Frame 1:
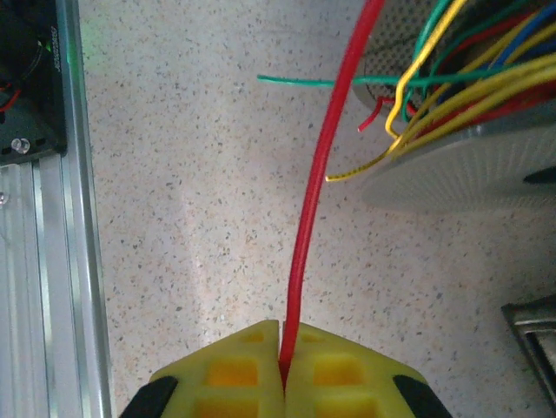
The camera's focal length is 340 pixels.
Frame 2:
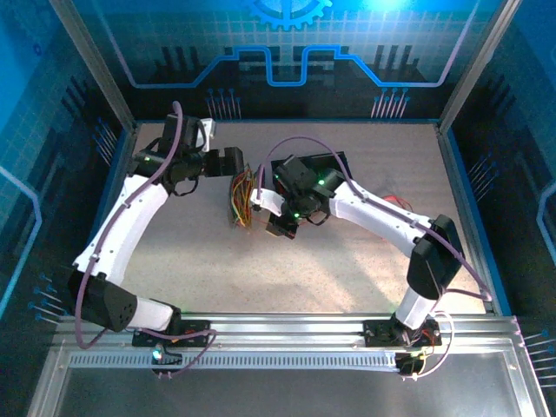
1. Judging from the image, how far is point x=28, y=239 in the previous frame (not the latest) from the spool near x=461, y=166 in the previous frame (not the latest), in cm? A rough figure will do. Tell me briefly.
roughly 34 cm
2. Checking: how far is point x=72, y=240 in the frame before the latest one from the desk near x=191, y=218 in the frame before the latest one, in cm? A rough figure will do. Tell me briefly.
approx 11 cm
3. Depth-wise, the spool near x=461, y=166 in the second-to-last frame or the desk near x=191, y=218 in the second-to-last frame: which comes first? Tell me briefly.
The spool, by the look of it.
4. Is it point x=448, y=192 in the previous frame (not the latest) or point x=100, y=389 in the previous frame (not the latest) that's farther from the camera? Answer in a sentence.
Point x=100, y=389 in the previous frame (not the latest) sits farther back.
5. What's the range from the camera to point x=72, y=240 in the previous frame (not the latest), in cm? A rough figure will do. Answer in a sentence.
The depth is 29 cm.
